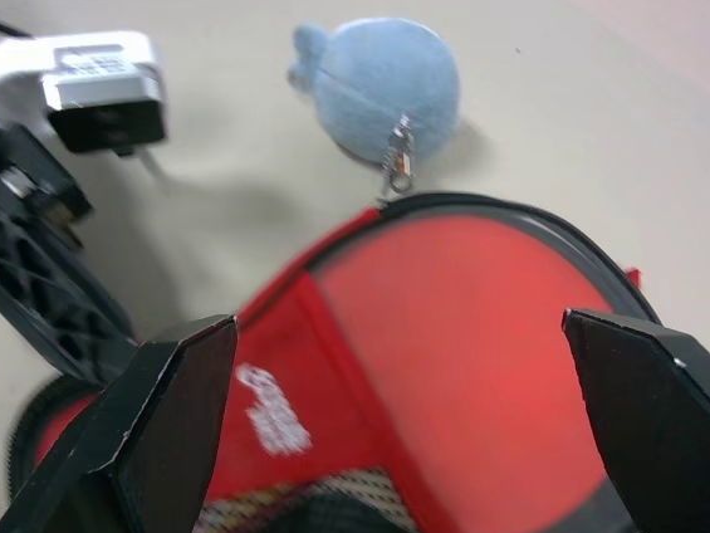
What is the distance between the surface at (393,270) and the surface at (371,191), measured point to point, in cm?

5.3

Range to the surface at (422,231), in cm?

25.3

Can you tell me whether the surface at (393,270) or the surface at (161,127) is closer to the camera?

surface at (161,127)

Compute the depth of the surface at (559,250) in camera coordinates. I need it in cm.

25.9

